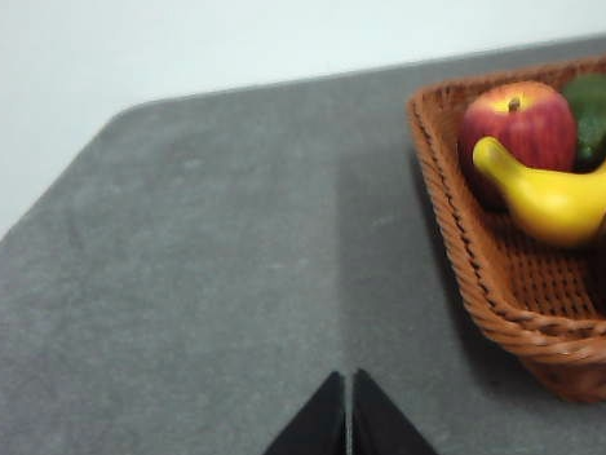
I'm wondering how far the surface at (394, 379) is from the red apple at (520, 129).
About 15.5 cm.
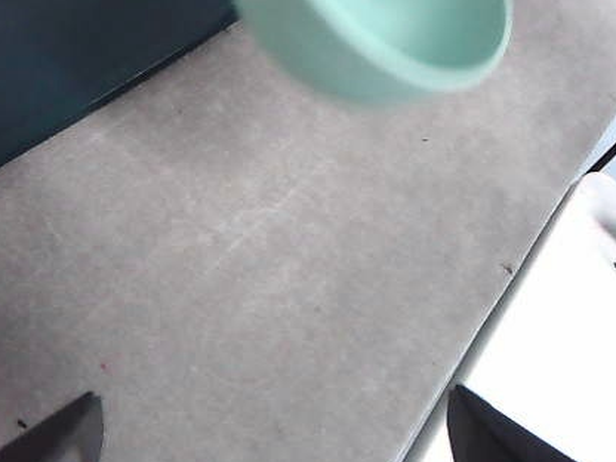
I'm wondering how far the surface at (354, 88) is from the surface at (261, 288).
About 12.8 cm.
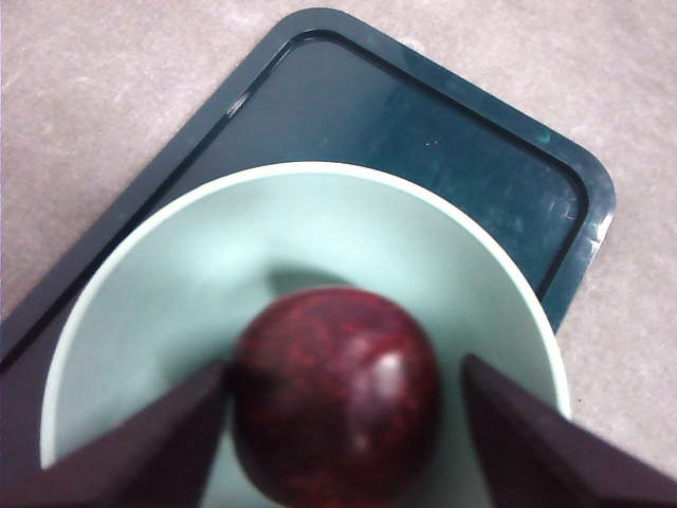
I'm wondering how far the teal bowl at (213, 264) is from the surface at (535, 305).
About 9.3 cm.
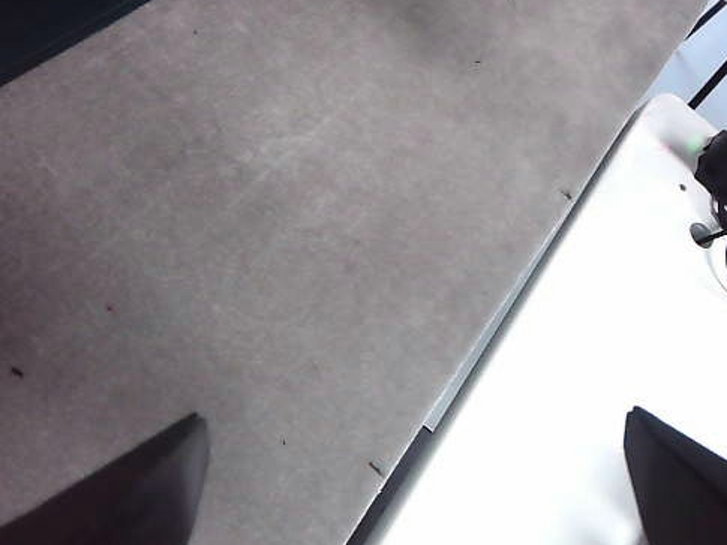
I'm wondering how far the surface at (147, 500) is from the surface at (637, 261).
About 39.2 cm.
